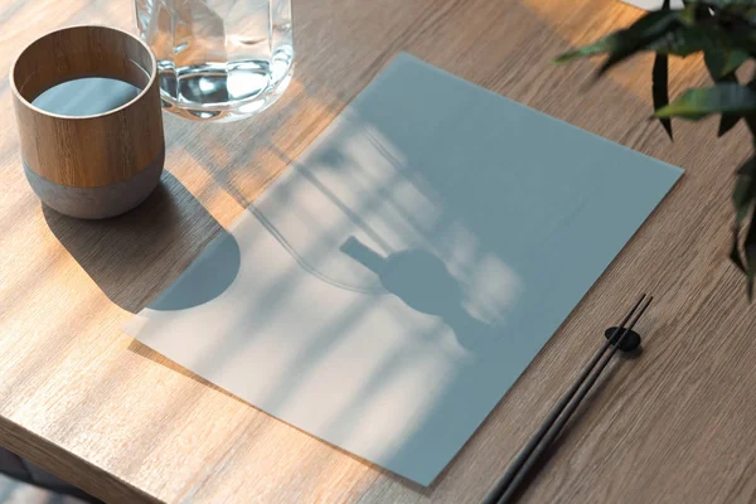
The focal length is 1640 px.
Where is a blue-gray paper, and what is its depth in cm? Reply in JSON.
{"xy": [407, 266], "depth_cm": 95.7}
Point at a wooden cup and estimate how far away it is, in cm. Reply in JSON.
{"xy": [91, 141], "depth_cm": 91.7}
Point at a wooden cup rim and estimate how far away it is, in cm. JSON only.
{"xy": [95, 115], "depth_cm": 91.4}
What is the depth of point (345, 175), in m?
1.004
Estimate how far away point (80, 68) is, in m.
0.968
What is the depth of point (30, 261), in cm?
95.3
